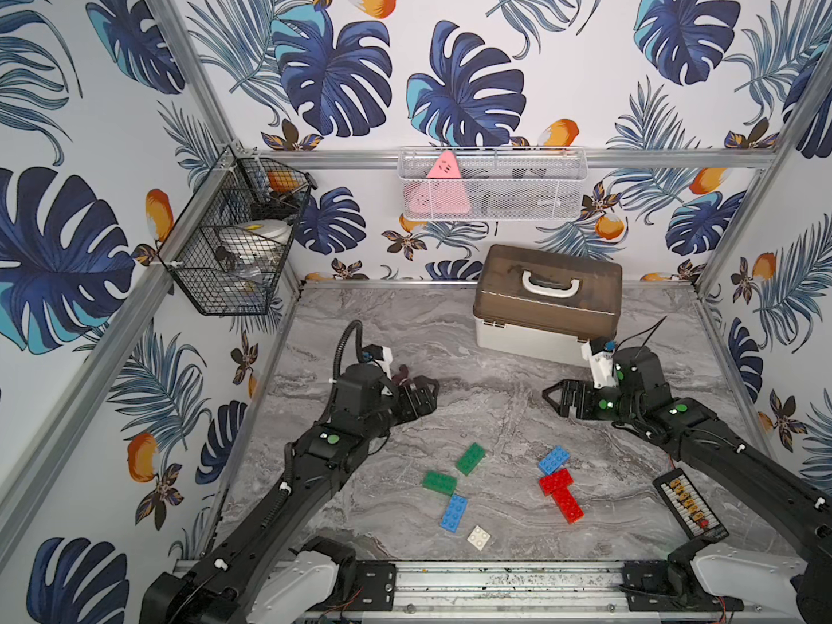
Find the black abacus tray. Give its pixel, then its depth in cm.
(679, 491), 85.0 cm
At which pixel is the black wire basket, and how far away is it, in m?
(228, 253), 0.838 m
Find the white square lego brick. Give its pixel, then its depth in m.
(479, 537), 0.801 m
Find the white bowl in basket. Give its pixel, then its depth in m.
(279, 230), 0.851 m
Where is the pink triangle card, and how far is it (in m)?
(438, 193), 0.890 m
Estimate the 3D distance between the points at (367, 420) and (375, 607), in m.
0.349
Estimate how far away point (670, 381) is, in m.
1.037
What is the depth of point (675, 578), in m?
0.672
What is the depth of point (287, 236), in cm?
84.4
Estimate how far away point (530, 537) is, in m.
0.816
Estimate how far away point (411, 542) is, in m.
0.814
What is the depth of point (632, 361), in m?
0.638
